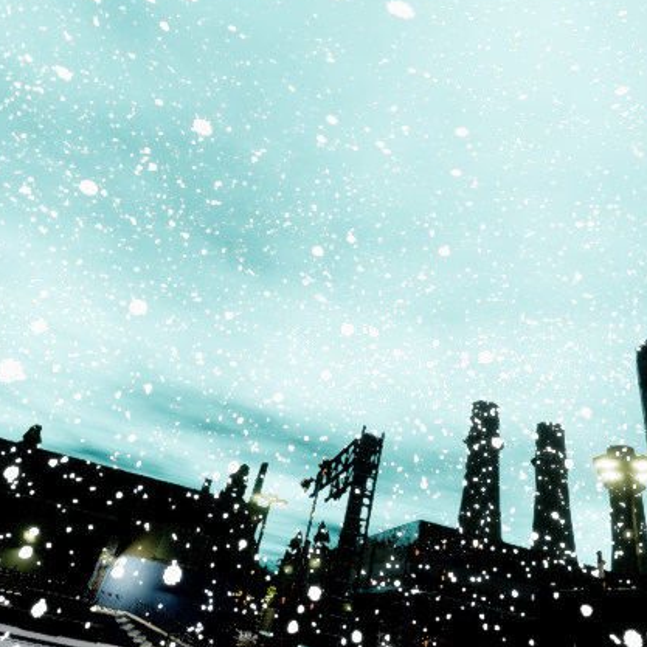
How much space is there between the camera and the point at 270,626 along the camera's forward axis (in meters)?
60.7

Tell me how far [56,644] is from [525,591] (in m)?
30.6

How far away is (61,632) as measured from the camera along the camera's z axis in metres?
32.0

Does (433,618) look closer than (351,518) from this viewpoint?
No

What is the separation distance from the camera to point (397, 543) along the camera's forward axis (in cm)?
4247

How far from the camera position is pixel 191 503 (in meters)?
46.6

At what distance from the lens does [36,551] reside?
118 feet

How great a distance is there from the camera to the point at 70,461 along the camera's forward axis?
45.2 meters

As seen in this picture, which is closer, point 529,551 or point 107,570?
point 529,551

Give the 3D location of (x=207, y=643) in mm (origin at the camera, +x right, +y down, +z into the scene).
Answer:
(-7917, 22788, 39827)

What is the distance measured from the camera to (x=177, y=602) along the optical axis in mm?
43365

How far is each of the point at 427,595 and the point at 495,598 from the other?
247 inches

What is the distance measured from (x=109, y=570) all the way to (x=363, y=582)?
2144 centimetres

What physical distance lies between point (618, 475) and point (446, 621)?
75.6 ft

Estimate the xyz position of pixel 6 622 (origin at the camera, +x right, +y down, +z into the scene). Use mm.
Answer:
(-17212, 16360, 31883)

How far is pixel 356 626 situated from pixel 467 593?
28.7 feet

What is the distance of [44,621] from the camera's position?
31378 mm

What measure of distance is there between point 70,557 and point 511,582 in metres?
30.9

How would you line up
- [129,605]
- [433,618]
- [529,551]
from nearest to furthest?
[433,618] < [529,551] < [129,605]

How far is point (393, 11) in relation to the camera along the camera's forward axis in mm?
1360

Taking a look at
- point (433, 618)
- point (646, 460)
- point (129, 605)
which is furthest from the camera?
point (129, 605)

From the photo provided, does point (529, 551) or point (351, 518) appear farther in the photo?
point (529, 551)

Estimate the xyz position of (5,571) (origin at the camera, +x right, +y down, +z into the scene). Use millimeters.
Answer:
(-19236, 15013, 35102)
